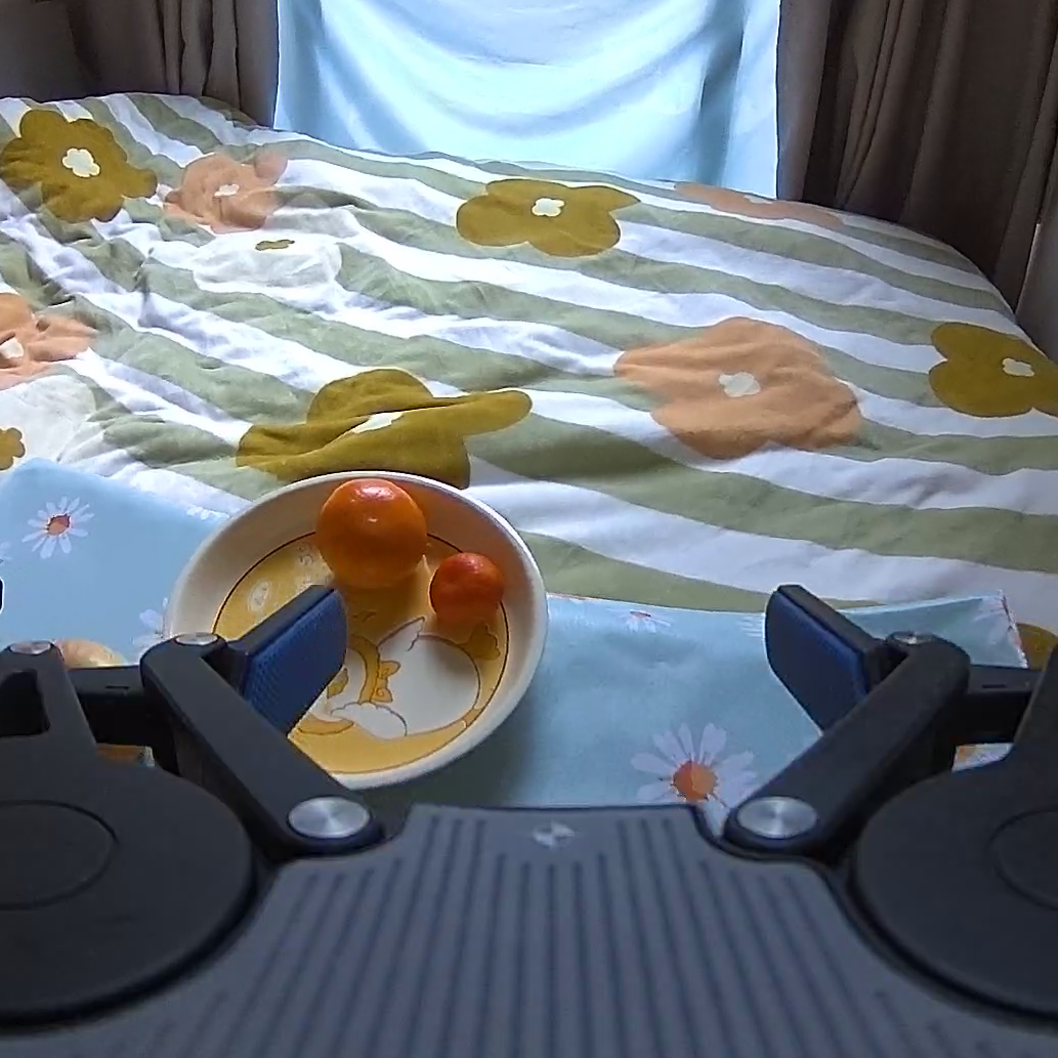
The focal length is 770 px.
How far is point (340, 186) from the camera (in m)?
1.195
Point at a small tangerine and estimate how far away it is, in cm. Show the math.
Location: (466, 583)
Edge pixels: (429, 589), (504, 589)
Apparent size = 504 - 429 = 75 px
True size ≈ 3.9 cm
Distance from the camera = focal length * true size / apparent size = 770 * 3.9 / 75 = 40.0 cm
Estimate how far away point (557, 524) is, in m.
0.705
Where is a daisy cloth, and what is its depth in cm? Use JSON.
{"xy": [643, 709], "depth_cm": 36.8}
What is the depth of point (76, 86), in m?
1.423
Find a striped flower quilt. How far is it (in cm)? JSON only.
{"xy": [541, 320], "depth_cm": 96.7}
